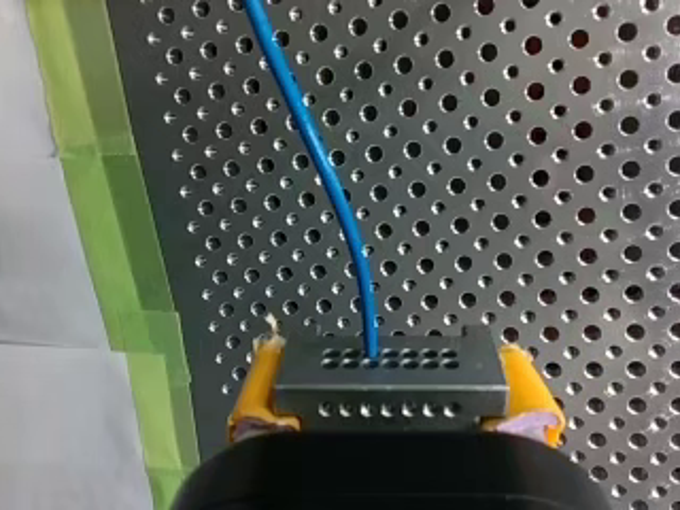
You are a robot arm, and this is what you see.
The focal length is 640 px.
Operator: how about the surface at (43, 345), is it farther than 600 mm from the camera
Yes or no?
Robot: No.
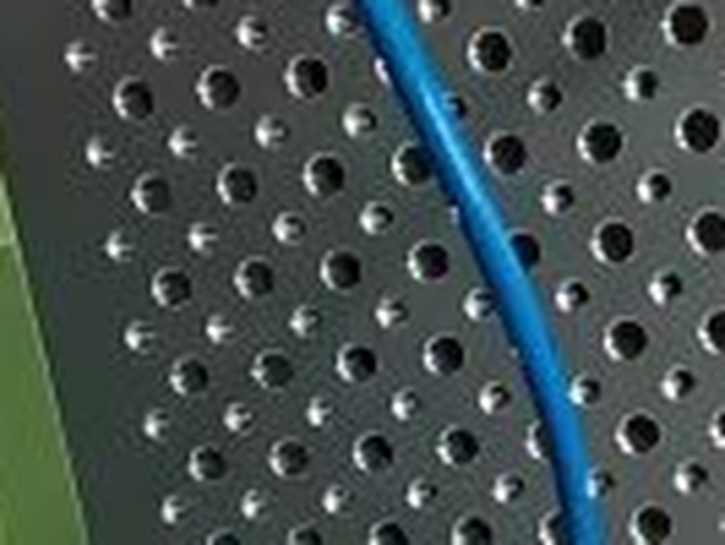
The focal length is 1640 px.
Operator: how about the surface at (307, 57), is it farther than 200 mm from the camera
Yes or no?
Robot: Yes.
